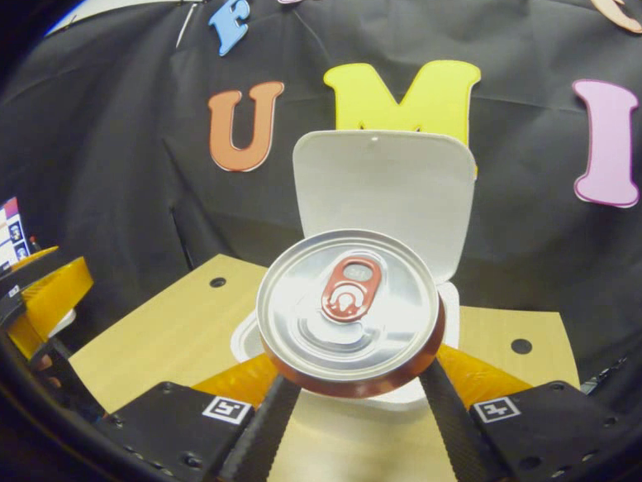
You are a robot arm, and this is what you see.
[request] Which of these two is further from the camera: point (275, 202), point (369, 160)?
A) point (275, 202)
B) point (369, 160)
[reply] A
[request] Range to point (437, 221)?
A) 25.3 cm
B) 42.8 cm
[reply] A
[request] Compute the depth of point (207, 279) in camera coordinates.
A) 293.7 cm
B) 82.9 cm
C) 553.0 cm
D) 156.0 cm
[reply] B
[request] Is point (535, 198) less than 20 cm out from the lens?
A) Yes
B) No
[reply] B
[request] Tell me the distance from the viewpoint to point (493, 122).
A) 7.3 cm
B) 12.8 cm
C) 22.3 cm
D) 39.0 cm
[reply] D
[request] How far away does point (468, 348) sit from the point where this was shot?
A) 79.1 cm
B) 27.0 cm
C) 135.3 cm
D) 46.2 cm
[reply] D
